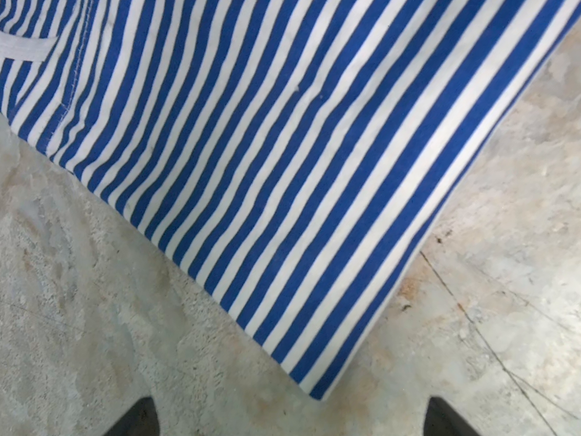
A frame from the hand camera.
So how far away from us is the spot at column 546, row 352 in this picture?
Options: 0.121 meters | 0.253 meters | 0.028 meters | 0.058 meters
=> 0.121 meters
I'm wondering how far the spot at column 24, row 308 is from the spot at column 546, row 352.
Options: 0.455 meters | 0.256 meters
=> 0.256 meters
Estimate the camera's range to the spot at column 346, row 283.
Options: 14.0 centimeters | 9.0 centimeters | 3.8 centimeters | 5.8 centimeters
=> 14.0 centimeters
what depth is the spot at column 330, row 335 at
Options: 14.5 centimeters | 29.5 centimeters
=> 14.5 centimeters
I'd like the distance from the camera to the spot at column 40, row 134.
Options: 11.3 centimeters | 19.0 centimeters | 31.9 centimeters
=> 19.0 centimeters
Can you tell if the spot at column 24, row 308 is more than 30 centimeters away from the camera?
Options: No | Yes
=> No
